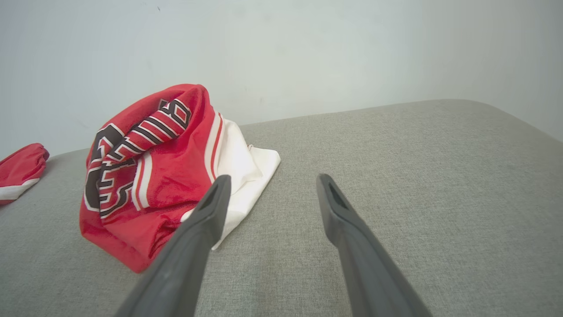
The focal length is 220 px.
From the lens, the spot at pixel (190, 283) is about 6 centimetres away.
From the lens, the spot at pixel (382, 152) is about 26 centimetres away.
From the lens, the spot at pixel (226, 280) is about 17 centimetres away.
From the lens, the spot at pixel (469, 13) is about 41 centimetres away.
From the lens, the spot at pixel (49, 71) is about 54 centimetres away.
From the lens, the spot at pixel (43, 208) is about 28 centimetres away.
